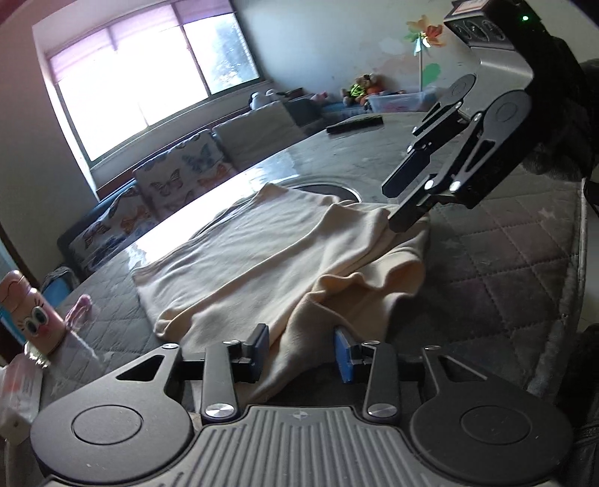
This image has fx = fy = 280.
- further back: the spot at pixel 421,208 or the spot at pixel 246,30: the spot at pixel 246,30
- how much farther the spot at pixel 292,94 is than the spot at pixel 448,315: 219 centimetres
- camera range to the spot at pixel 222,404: 6 centimetres
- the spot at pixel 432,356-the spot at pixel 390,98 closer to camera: the spot at pixel 432,356
